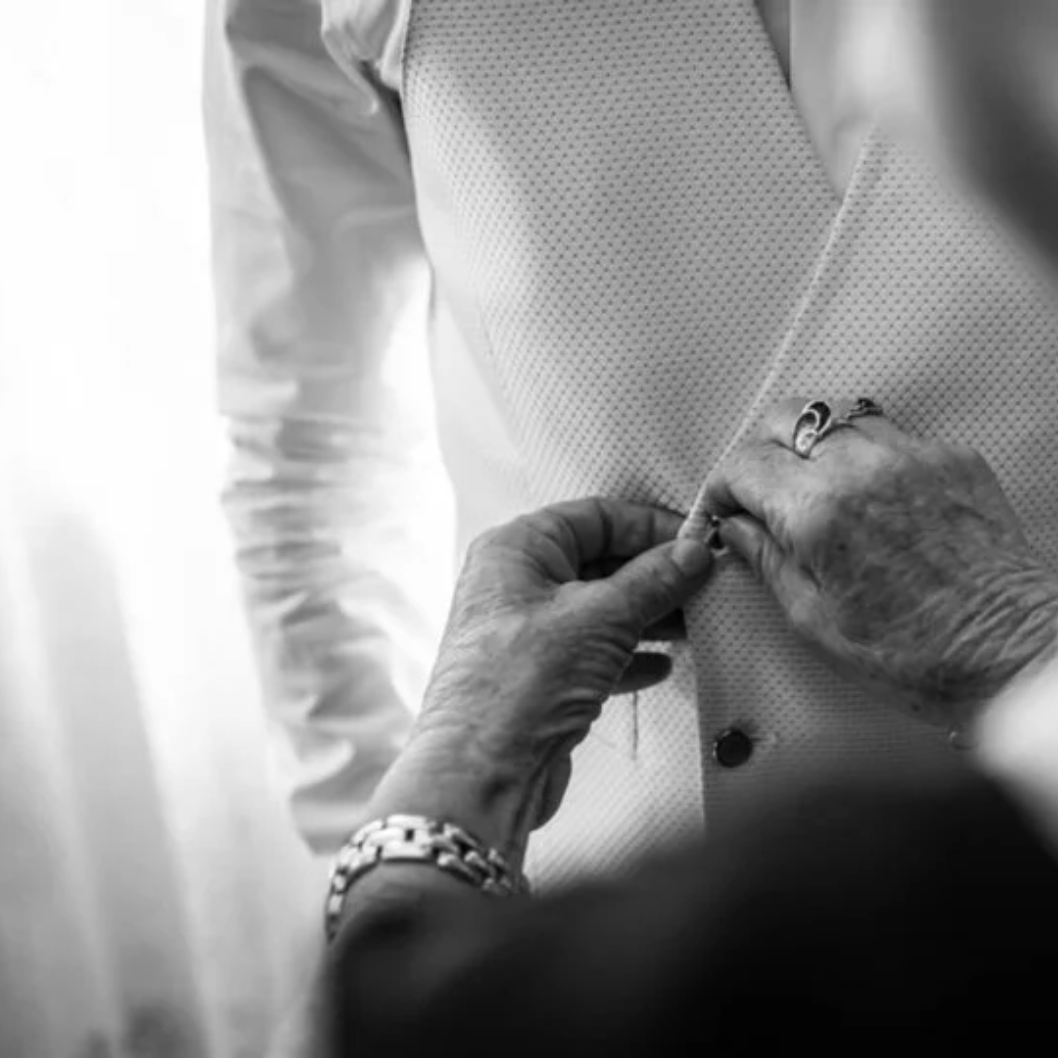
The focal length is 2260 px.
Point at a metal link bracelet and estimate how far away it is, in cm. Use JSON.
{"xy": [418, 851], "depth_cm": 73.5}
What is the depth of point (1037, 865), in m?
0.488
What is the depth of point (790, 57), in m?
0.844
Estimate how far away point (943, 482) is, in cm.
80.8
